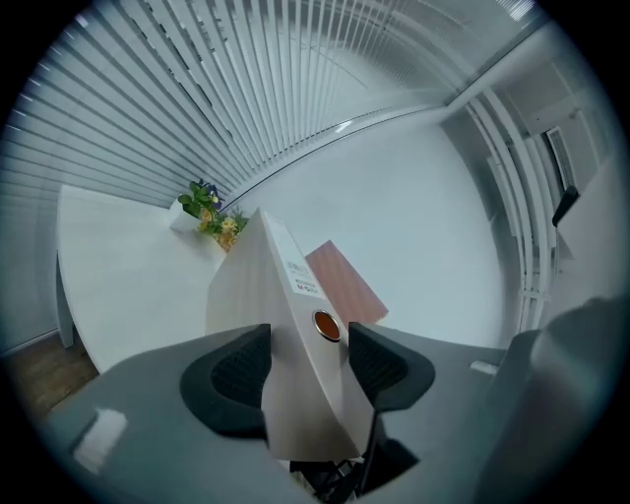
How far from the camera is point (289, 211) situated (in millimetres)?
827

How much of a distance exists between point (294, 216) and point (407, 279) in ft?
2.761

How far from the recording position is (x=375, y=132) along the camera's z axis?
0.597 meters

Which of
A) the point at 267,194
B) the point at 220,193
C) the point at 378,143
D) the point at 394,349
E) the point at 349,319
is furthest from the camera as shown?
the point at 378,143

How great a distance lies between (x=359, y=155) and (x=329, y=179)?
277 mm

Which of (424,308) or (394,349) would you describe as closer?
(394,349)

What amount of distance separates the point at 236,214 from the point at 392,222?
0.868 m

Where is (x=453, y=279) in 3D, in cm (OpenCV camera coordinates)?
(112.1, 23.9, 94.8)

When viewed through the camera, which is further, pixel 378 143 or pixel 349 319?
pixel 378 143

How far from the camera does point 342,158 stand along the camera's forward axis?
825 mm

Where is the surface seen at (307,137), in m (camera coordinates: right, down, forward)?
(-0.034, -0.456, 0.515)

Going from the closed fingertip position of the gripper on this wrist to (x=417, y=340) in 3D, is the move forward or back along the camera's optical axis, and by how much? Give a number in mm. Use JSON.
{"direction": "back", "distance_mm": 51}

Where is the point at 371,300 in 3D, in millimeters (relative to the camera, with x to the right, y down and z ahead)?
(117, 108, 295)

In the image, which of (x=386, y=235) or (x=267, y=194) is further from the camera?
(x=386, y=235)

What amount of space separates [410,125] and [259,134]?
1.037 m

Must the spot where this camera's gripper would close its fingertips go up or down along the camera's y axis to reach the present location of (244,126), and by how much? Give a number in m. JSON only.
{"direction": "up", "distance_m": 0.369}

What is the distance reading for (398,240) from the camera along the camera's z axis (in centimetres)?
89.2

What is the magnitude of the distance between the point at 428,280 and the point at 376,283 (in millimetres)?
439

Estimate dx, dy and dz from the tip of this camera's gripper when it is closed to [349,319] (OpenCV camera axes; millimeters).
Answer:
(62, 91, 178)

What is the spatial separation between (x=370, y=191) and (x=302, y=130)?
0.569 meters

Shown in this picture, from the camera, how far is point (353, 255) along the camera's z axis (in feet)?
2.868

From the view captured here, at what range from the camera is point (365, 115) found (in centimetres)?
53.6

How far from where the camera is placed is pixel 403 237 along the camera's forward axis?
894mm

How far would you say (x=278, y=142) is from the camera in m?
0.436

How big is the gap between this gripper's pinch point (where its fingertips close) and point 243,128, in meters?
0.454

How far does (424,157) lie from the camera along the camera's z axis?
0.885 metres

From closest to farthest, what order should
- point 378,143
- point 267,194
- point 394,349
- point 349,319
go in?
point 394,349 → point 349,319 → point 267,194 → point 378,143
